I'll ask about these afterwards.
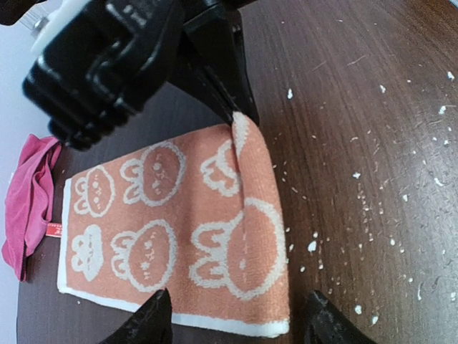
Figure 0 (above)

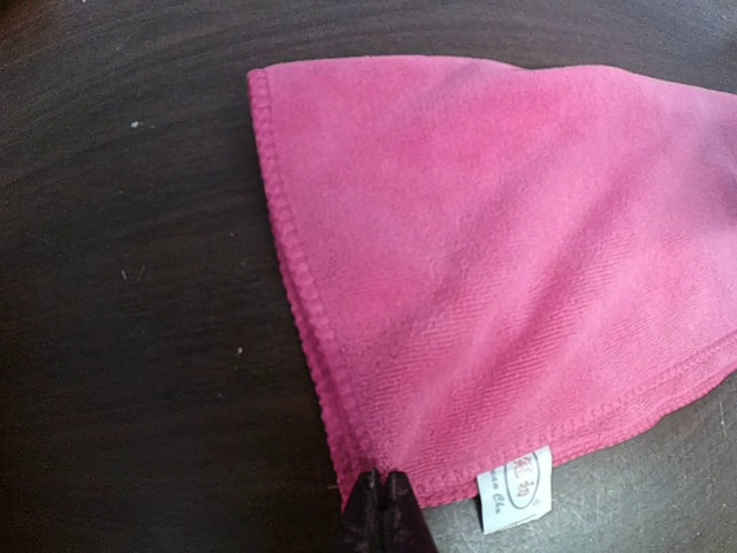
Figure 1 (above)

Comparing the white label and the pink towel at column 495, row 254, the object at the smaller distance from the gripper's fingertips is the white label.
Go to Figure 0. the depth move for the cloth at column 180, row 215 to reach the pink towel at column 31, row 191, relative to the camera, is farther
